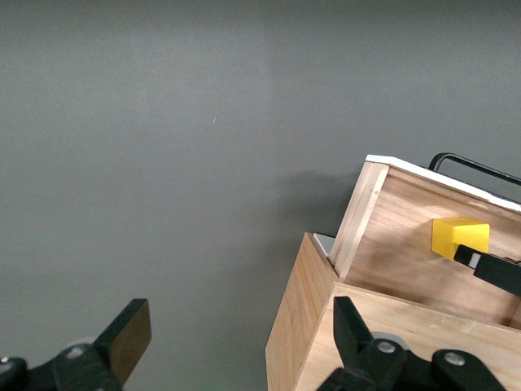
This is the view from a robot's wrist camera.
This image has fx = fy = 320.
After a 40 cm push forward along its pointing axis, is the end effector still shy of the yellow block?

No

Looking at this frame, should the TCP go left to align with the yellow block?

No

